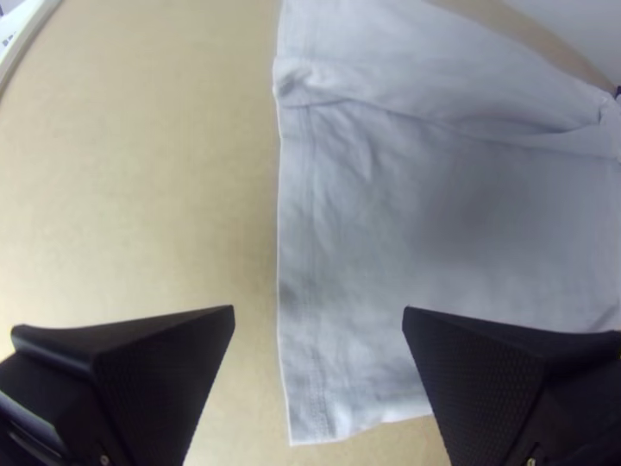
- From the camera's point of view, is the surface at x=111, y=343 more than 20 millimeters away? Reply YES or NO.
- YES
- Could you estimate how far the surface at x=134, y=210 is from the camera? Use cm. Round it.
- 14 centimeters, roughly.
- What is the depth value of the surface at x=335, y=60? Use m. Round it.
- Somewhere near 0.19 meters.
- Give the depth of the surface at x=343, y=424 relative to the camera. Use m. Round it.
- 0.13 meters.
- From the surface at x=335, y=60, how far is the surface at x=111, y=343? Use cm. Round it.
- About 21 centimeters apart.
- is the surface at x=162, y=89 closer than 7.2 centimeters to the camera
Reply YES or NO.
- NO
